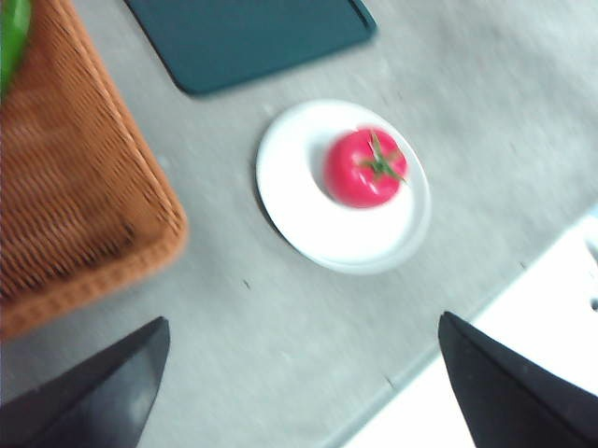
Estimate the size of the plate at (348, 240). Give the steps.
True size ≈ 19.6 cm
Edge pixels: (287, 111), (400, 262)
Size in pixels = √((400 - 287)² + (262 - 111)²) = 189 px
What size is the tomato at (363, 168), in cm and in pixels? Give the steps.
True size ≈ 8.0 cm
Edge pixels: (325, 185), (401, 153)
Size in pixels = √((401 - 325)² + (185 - 153)²) = 82 px
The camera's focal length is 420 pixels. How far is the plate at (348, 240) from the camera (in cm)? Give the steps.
Distance = focal length × true size / size in pixels = 420 × 19.6 / 189 = 43.6 cm
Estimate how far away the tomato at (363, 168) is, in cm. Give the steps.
Distance = focal length × true size / size in pixels = 420 × 8.0 / 82 = 41.0 cm
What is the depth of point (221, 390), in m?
0.344
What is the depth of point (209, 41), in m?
0.450
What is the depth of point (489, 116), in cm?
55.8
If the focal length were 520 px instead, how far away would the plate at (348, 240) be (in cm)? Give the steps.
Distance = focal length × true size / size in pixels = 520 × 19.6 / 189 = 53.9 cm
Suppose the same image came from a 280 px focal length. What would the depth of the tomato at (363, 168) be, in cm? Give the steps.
Distance = focal length × true size / size in pixels = 280 × 8.0 / 82 = 27.3 cm
